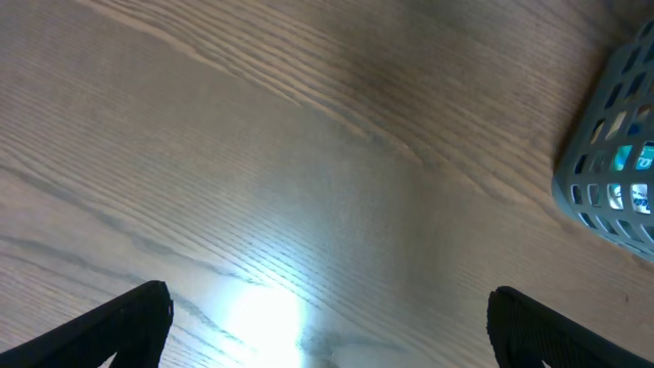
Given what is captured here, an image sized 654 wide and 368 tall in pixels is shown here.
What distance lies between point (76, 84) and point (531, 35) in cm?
48.3

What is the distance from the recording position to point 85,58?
34.5cm

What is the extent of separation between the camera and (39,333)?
344 millimetres

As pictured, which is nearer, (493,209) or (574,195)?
(574,195)

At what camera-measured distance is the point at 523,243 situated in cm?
34.6

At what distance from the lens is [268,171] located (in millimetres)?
345

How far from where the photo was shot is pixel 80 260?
0.344 m

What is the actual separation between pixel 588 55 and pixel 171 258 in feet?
1.601

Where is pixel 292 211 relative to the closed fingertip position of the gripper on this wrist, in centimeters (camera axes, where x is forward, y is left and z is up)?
(25.0, 3.7, 0.6)

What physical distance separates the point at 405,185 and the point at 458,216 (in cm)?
6.4

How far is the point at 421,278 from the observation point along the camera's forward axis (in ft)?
1.134

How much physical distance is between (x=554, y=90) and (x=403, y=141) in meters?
0.170

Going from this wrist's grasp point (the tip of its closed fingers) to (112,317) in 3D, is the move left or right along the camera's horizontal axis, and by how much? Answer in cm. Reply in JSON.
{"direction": "left", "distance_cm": 4.7}

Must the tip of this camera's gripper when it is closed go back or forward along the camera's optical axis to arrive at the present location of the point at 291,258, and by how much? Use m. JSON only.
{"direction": "forward", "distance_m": 0.250}

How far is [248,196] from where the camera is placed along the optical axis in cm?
34.5

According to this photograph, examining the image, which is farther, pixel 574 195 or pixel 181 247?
pixel 181 247

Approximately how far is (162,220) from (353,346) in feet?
0.780

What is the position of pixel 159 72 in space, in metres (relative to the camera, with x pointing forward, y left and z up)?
(0.346, 0.178, 0.118)

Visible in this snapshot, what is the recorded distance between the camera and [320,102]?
1.135 ft

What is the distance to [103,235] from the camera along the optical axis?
0.345 meters

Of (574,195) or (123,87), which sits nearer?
(574,195)

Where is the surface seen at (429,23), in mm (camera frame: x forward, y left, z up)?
(347, -106, 170)

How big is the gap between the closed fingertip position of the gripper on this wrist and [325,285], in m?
0.260

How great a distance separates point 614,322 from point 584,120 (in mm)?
215

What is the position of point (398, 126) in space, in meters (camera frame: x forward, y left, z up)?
(0.346, -0.072, 0.061)
